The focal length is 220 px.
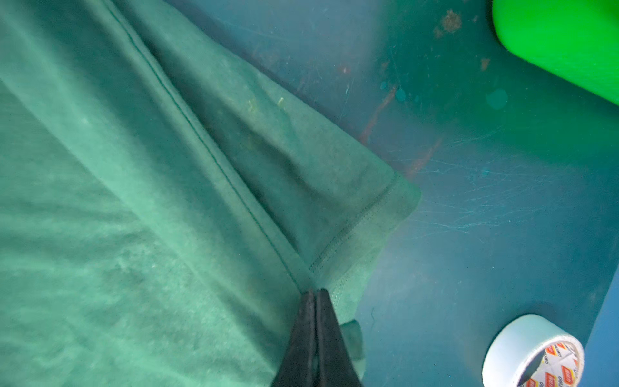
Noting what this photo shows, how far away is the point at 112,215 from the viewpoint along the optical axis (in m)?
0.110

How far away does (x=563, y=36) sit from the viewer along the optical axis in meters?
0.125

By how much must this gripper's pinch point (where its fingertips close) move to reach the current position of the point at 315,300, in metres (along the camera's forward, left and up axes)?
(-0.010, -0.003, 0.008)

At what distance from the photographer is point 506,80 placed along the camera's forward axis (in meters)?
0.169

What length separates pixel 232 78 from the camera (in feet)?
0.391

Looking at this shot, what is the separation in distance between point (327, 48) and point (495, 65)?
13.3 centimetres

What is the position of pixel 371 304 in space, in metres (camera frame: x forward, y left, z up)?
(0.173, -0.049, -0.092)

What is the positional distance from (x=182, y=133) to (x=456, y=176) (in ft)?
0.631

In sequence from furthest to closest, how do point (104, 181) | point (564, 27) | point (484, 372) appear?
point (484, 372) → point (564, 27) → point (104, 181)

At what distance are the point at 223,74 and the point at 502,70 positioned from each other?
0.202 metres

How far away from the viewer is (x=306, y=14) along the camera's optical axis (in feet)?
0.425

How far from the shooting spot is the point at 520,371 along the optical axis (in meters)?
0.191

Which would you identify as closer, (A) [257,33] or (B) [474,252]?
(A) [257,33]

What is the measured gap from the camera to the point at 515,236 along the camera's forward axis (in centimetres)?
19.7

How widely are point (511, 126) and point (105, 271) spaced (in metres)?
0.292

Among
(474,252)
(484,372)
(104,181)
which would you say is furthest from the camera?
(484,372)

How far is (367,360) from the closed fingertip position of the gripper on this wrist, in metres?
0.134

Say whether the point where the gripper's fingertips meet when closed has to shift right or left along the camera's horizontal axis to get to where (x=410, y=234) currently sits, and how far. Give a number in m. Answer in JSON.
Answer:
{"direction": "right", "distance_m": 0.080}

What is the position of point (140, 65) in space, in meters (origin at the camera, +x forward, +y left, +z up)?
(0.104, 0.082, 0.052)

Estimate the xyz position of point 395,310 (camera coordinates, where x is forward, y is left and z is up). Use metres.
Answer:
(0.180, -0.070, -0.100)

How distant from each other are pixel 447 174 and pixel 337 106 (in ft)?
0.337

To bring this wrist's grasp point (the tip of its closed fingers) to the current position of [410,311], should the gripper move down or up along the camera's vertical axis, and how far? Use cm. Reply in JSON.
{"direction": "down", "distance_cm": 5.3}

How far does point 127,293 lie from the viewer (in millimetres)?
117

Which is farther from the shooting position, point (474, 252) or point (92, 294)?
point (474, 252)

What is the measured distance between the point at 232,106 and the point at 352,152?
7.7cm

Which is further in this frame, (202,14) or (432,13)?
(432,13)

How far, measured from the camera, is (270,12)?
125 millimetres
